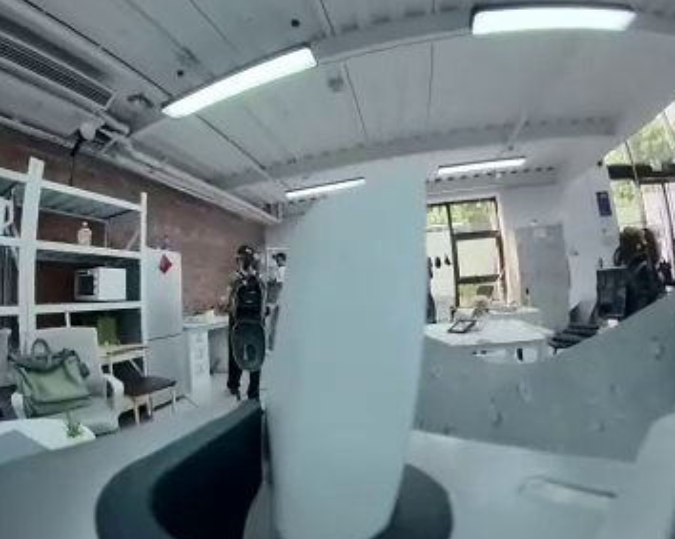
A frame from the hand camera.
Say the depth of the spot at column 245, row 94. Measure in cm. 240.8 cm
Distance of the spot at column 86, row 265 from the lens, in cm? 208.7 cm
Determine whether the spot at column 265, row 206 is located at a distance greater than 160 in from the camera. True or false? True
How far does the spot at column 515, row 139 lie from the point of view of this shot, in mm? 3489 mm
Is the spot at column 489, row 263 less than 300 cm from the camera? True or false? False
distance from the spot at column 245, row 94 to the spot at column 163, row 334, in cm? 250.1 cm
